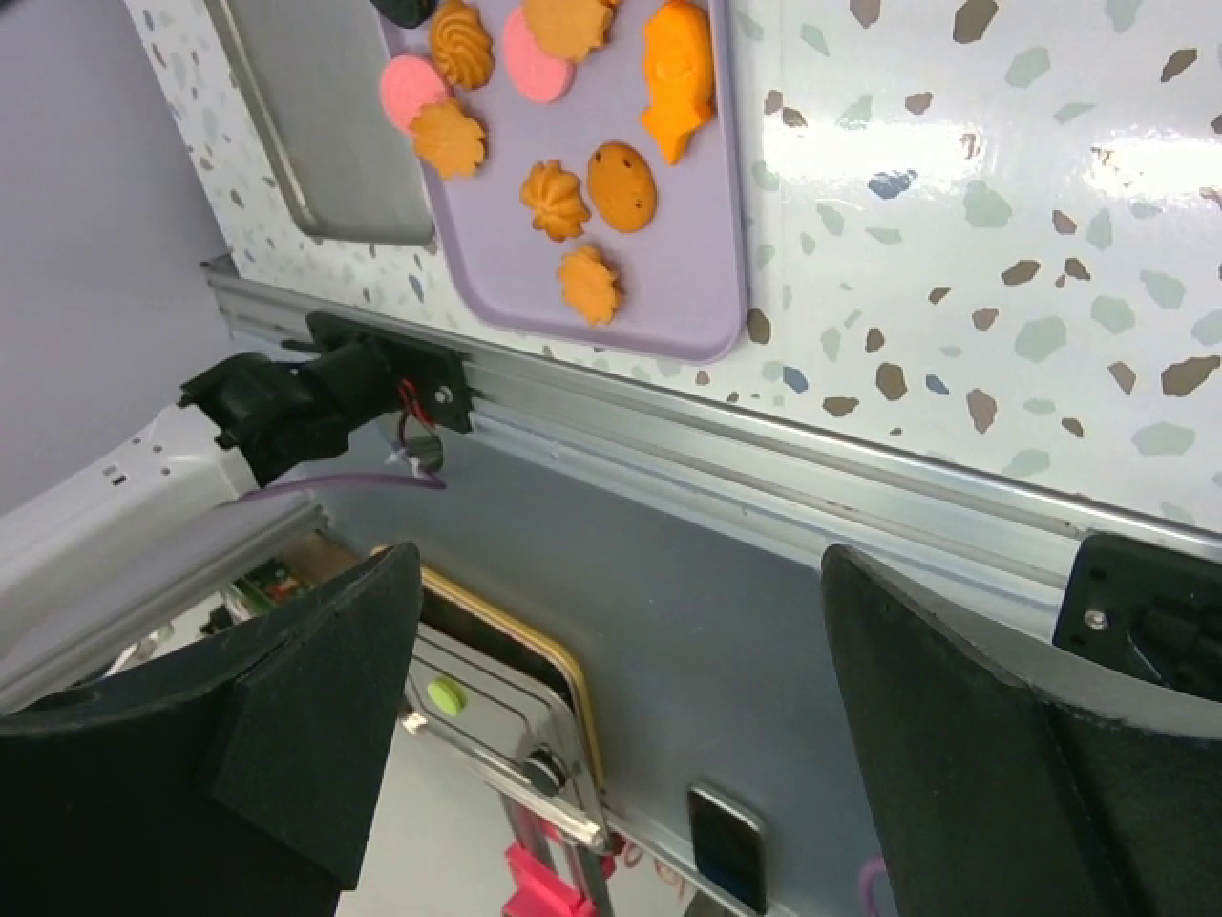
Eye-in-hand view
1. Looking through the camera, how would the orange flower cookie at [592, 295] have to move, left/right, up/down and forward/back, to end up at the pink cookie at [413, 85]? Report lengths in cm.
10.0 left, 11.9 up, 0.4 forward
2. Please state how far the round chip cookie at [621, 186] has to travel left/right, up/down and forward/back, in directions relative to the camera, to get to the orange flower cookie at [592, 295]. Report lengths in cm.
1.6 left, 4.5 down, 4.1 forward
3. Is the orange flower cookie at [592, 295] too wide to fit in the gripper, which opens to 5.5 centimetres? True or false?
False
